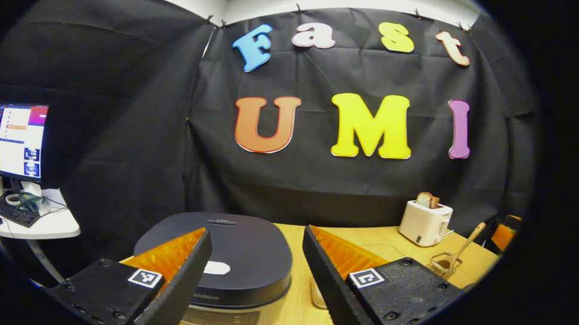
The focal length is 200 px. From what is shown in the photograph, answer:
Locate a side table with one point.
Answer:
(53,225)

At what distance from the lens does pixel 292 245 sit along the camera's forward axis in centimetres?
56.6

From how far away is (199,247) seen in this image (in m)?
0.107

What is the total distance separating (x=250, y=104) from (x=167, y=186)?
1.980ft

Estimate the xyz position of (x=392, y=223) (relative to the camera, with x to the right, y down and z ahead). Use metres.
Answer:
(0.455, 0.304, 0.706)

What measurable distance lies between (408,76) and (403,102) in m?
0.149

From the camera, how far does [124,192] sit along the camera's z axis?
597mm

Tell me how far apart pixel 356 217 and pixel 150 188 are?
3.021ft

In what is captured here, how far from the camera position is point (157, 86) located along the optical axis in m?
0.673

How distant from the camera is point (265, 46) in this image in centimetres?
81.1

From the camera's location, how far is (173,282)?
0.200 ft

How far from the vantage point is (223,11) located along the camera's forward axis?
93.4cm

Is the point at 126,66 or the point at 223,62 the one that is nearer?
the point at 126,66

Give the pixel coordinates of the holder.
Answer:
(442,264)

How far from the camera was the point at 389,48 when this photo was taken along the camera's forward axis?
0.625m

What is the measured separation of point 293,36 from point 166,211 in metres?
1.198

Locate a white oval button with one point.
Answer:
[216, 267]

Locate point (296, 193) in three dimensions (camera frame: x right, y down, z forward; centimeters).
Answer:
(2.9, 14.1, 74.8)

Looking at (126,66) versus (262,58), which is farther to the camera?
(262,58)

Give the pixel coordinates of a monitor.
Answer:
(14,140)

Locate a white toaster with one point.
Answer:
(425, 222)

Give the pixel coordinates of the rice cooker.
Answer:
[239,257]
